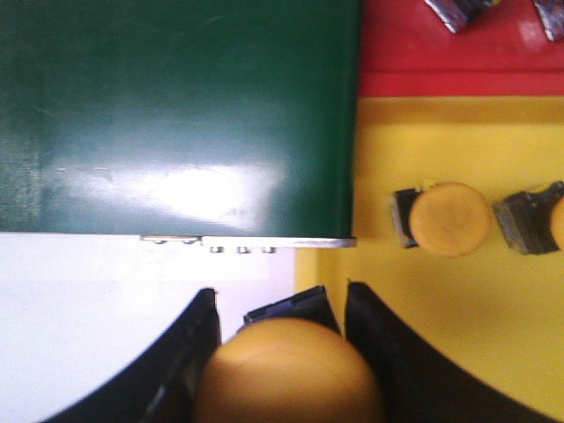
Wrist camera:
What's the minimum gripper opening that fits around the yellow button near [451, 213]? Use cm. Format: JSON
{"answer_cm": 3.8}

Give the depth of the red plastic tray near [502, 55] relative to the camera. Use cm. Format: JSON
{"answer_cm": 28.0}

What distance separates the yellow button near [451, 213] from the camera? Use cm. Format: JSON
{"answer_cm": 21.1}

